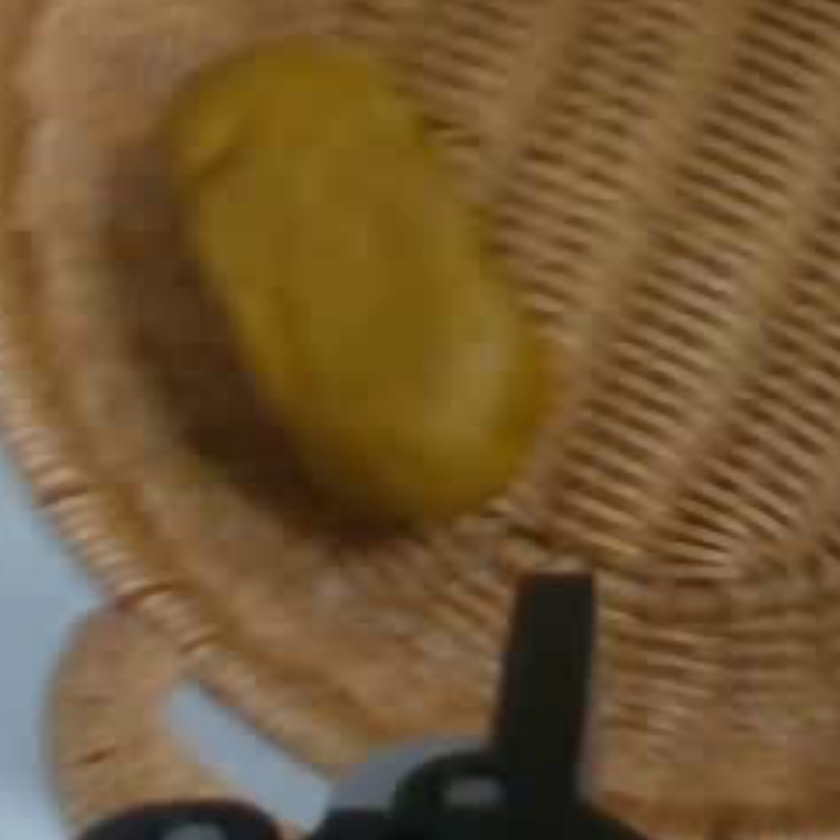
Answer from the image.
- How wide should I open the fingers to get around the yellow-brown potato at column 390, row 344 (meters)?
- 0.045 m
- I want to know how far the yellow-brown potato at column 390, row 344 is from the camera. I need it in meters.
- 0.361 m
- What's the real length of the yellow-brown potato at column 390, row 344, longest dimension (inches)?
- 3.5 in
